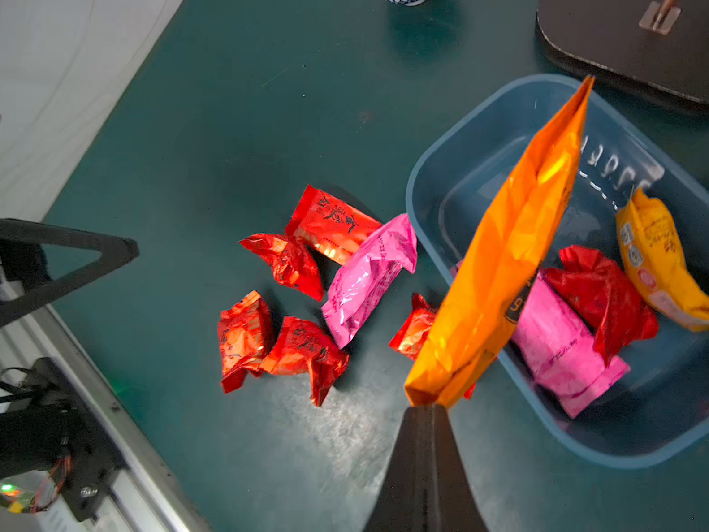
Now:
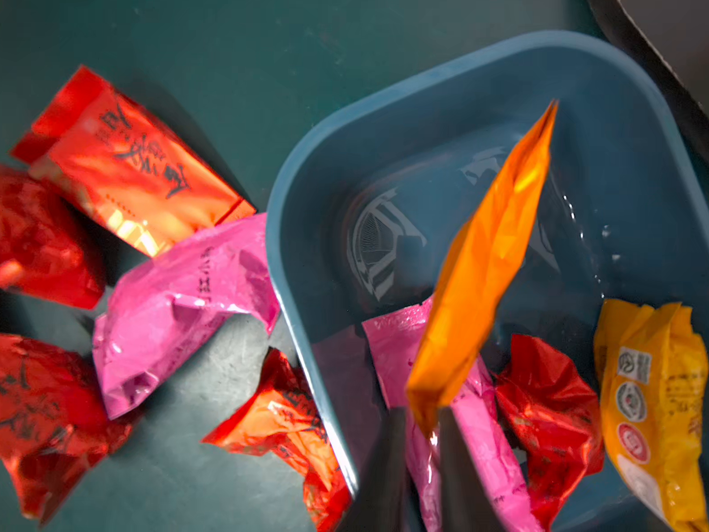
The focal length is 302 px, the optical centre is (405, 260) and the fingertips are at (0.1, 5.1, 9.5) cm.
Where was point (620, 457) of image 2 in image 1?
[649, 295]
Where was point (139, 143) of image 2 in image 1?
[334, 209]
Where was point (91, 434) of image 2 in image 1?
[334, 355]
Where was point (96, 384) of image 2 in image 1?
[330, 334]
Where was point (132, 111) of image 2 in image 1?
[329, 196]
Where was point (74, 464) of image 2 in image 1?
[329, 371]
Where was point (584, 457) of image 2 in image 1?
[607, 296]
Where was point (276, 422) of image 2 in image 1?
[425, 324]
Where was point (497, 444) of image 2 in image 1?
[561, 306]
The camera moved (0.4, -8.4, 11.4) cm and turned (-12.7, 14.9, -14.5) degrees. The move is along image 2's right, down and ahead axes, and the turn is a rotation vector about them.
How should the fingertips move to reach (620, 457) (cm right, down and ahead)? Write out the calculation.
In image 1: (649, 295)
Lens distortion: small
Without the rotation = (649, 295) rotated by (12.7, -14.9, 14.5) degrees = (532, 269)
Parallax in y = 269 − 457 = -188 px
Pixels from centre = 269 − 260 = 9 px
Depth = (focal length × move down − pixels from centre × move ahead) ÷ parallax = (302 × (-8.4) − 9 × 11.4) ÷ (-188) = (-2536.8 − 102.6) ÷ (-188) = -2639.4 ÷ (-188) = 14.0 cm
Right of the camera ≈ 10.0 cm
Down from the camera ≈ 8.6 cm
Offset = (right, down, depth) − fingertips = (10.0, 8.6, 14.0) − (0.1, 5.1, 9.5) = (9.9, 3.5, 4.5) cm
Is that point where the fingertips would close? no
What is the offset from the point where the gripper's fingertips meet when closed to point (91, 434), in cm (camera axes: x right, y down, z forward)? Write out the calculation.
In image 1: (334, 355)
Lens distortion: small
Without the rotation = (334, 355) rotated by (12.7, -14.9, 14.5) degrees = (233, 260)
Parallax in y = 260 − 434 = -174 px
Pixels from centre = 260 − 260 = 0 px
Depth = (focal length × move down − pixels from centre × move ahead) ÷ parallax = (302 × (-8.4) − 0 × 11.4) ÷ (-174) = (-2536.8 − 0) ÷ (-174) = -2536.8 ÷ (-174) = 14.6 cm
Right of the camera ≈ -15.3 cm
Down from the camera ≈ 7.9 cm
Offset = (right, down, depth) − fingertips = (-15.3, 7.9, 14.6) − (0.1, 5.1, 9.5) = (-15.4, 2.8, 5.1) cm
Is that point where the fingertips would close? no
